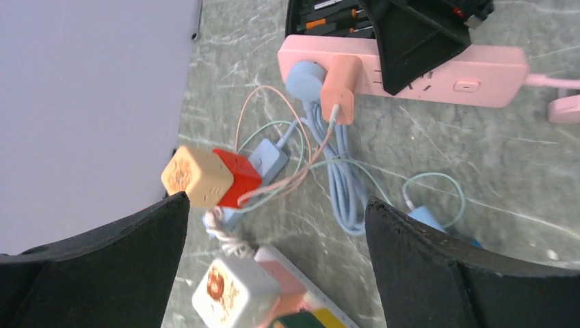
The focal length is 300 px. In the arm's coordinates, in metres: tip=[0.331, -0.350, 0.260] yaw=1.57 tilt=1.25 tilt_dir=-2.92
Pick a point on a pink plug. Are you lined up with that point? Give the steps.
Pink plug: pixel (337, 95)
Going straight down, the gripper lands at: (399, 233)
Error right in the image ≈ 0.002 m
Error up in the image ≈ 0.097 m
Image right, in the arm's axes = (cos(yaw), sin(yaw)) = (cos(1.57), sin(1.57)) = (0.001, 1.000)
Image up, in the arm's axes = (-sin(yaw), cos(yaw)) = (-1.000, 0.001)
Move = error right * image right + error up * image up = 0.002 * (0.001, 1.000) + 0.097 * (-1.000, 0.001) = (-0.097, 0.002) m
Goal = tip + move = (0.331, -0.350) + (-0.097, 0.002) = (0.234, -0.348) m
Length of the move = sqrt((-0.097)^2 + 0.002^2) = 0.097 m
Lined up (within 0.02 m)? 0.097 >= 0.02, so no
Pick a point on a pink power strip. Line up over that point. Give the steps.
Pink power strip: pixel (480, 78)
Going straight down, the gripper lands at: (399, 233)
Error right in the image ≈ 0.101 m
Error up in the image ≈ 0.110 m
Image right, in the arm's axes = (cos(yaw), sin(yaw)) = (cos(1.57), sin(1.57)) = (0.001, 1.000)
Image up, in the arm's axes = (-sin(yaw), cos(yaw)) = (-1.000, 0.001)
Move = error right * image right + error up * image up = 0.101 * (0.001, 1.000) + 0.110 * (-1.000, 0.001) = (-0.110, 0.101) m
Goal = tip + move = (0.331, -0.350) + (-0.110, 0.101) = (0.221, -0.249) m
Length of the move = sqrt((-0.110)^2 + 0.101^2) = 0.149 m
Lined up before the move (within 0.02 m)? 0.149 >= 0.02, so no
